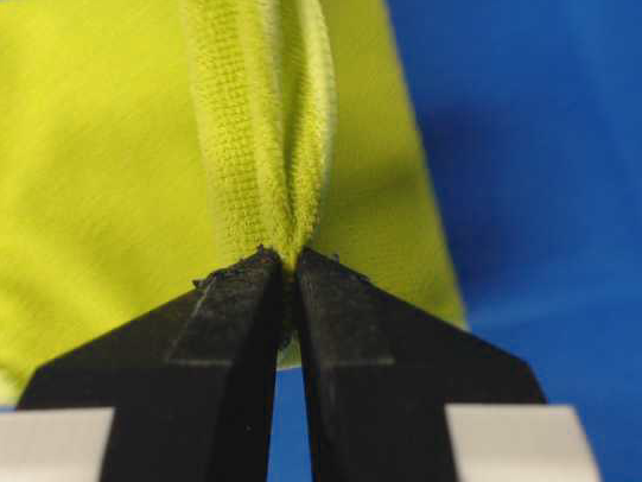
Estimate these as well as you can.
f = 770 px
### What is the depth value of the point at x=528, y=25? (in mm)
291 millimeters

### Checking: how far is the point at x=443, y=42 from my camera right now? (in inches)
11.4 inches

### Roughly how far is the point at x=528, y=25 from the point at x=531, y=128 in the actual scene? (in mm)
42 millimeters

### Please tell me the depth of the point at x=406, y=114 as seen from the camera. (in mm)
271 millimeters

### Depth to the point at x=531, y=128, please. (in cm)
28.0 centimeters

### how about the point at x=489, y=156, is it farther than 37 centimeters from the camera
no

